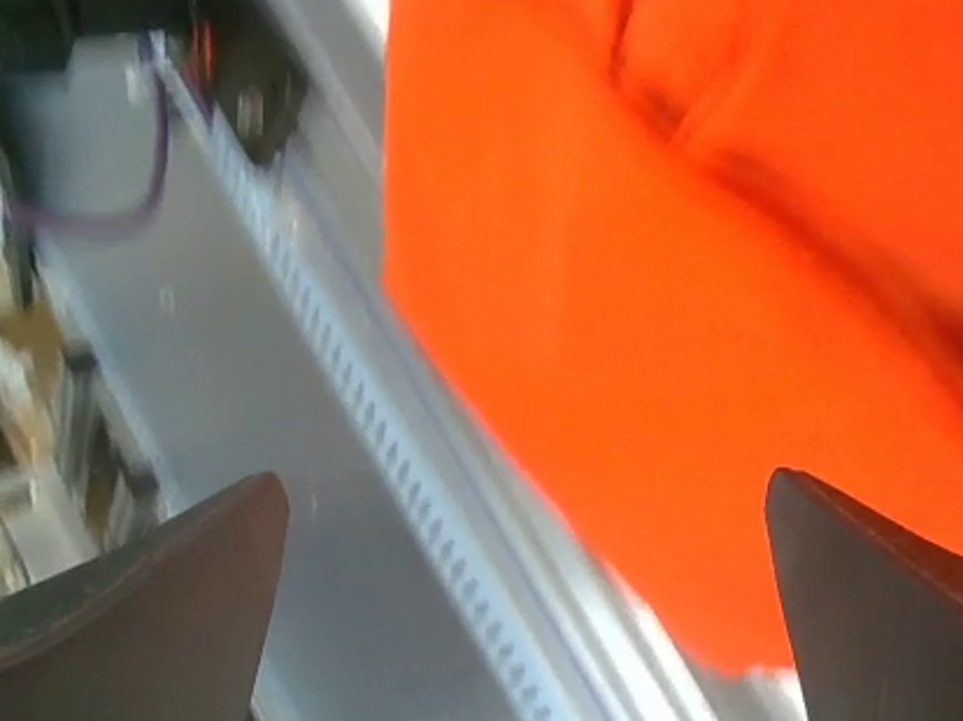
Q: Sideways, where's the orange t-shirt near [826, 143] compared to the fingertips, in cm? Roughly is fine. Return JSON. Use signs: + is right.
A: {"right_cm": 7}
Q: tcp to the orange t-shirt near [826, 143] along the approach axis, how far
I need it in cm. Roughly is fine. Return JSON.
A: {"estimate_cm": 9}
